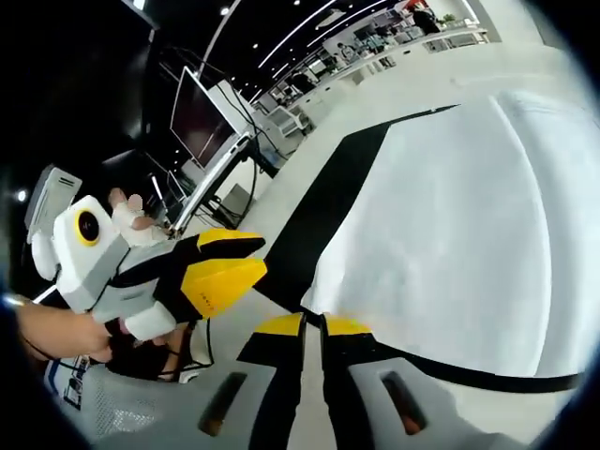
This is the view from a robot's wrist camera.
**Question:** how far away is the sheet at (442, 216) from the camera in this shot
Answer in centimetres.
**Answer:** 12.1 centimetres

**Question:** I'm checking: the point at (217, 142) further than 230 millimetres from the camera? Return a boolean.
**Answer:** True

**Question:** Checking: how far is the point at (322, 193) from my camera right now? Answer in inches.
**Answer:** 10.7 inches

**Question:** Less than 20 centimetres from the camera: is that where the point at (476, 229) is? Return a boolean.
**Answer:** True

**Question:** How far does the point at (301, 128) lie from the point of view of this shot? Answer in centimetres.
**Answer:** 272.7 centimetres

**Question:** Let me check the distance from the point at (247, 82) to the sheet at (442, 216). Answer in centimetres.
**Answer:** 558.0 centimetres

